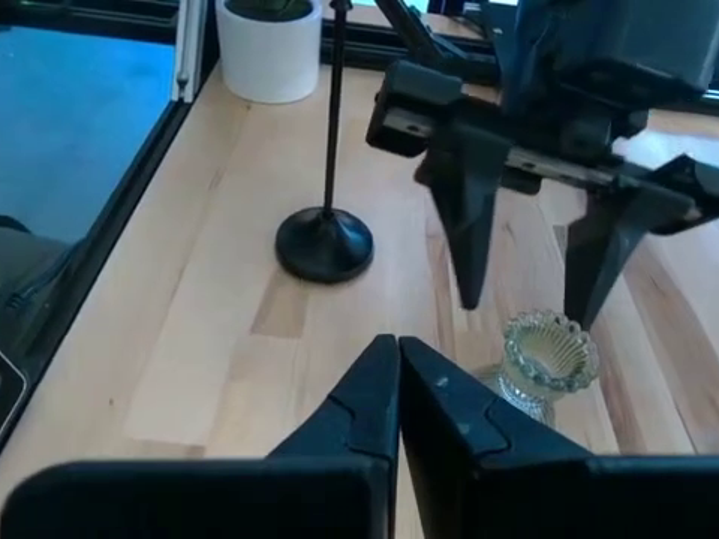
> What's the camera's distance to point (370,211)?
37.5 cm.
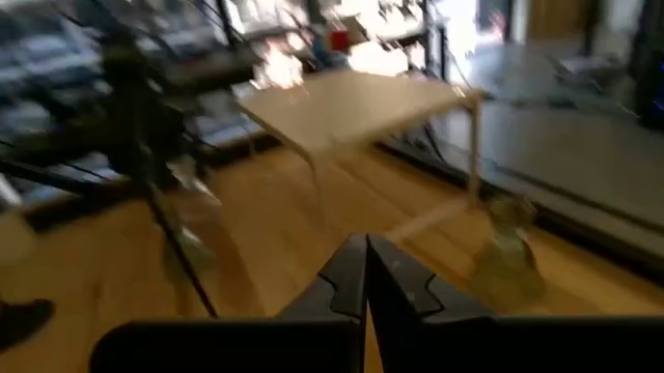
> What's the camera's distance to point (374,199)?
51.4 cm.
